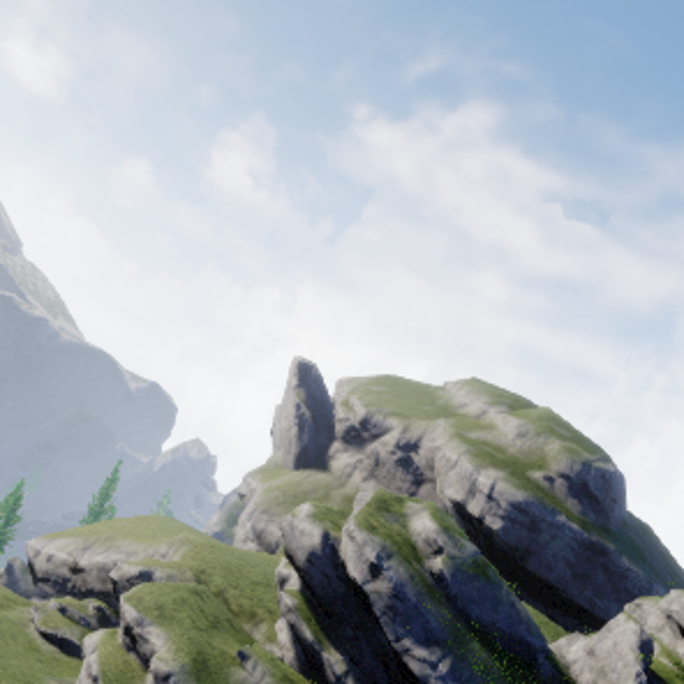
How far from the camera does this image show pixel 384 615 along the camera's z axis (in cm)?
3589

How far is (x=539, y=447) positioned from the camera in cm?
6678

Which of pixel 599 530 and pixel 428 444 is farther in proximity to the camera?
pixel 428 444

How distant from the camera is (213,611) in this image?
41659 mm

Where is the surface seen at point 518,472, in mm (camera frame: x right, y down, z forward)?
(13640, 9842, 62999)

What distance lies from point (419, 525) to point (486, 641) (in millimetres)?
5879

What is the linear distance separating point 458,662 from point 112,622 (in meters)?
23.3

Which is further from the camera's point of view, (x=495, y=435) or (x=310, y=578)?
(x=495, y=435)

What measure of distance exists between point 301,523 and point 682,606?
62.4 feet

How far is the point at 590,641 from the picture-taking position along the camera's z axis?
132ft

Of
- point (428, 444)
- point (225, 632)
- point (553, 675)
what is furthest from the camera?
point (428, 444)

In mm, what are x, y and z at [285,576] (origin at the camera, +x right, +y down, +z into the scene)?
(-3384, 12489, 43133)

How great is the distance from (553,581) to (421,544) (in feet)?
77.0

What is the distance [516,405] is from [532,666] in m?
41.0

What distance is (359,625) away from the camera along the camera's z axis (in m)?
38.5

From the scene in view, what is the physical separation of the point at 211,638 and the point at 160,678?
369 centimetres

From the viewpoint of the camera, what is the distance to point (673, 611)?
41.2m

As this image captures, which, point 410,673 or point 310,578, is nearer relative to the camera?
point 410,673

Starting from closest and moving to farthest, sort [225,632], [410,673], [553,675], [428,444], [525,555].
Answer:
1. [410,673]
2. [553,675]
3. [225,632]
4. [525,555]
5. [428,444]

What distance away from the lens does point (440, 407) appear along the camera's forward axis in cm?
7778

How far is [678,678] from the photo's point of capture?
38.8m

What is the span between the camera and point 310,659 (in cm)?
3901

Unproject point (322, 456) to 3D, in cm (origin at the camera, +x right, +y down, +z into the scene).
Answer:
(-238, 1082, 7626)
